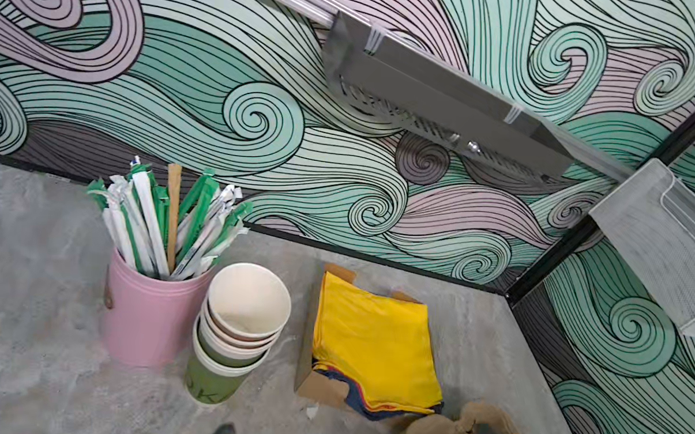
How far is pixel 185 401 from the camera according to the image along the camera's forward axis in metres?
0.478

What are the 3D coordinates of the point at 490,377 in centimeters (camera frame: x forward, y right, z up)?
(76.0, 28.2, -29.6)

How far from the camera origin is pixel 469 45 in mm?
606

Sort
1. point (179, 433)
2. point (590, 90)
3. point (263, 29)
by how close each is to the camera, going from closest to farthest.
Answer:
point (179, 433)
point (263, 29)
point (590, 90)

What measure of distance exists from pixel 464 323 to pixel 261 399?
48.6 cm

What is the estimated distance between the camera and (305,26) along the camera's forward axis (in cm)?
56.4

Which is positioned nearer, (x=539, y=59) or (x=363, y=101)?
(x=363, y=101)

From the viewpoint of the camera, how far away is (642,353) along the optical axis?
0.760 metres

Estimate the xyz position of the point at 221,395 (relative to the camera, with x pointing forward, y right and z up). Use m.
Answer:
(0.459, -0.148, -0.196)

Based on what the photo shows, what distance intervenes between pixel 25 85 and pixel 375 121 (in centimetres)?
51.9

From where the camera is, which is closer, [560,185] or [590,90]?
[590,90]

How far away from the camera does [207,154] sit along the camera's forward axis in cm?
66.8

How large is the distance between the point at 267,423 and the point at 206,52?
1.601 ft

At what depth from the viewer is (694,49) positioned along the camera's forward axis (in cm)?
65.6

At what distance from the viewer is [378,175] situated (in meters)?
0.758

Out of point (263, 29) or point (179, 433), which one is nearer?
point (179, 433)

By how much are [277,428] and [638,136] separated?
32.55 inches

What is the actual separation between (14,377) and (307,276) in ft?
1.338

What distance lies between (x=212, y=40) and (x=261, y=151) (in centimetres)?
18.6

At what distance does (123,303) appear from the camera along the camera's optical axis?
0.420 m

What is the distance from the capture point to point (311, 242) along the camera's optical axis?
2.674 feet

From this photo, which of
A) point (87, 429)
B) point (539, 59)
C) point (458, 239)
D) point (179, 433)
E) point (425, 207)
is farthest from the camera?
point (458, 239)

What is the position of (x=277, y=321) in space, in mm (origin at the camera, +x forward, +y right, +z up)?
(416, -74, -104)
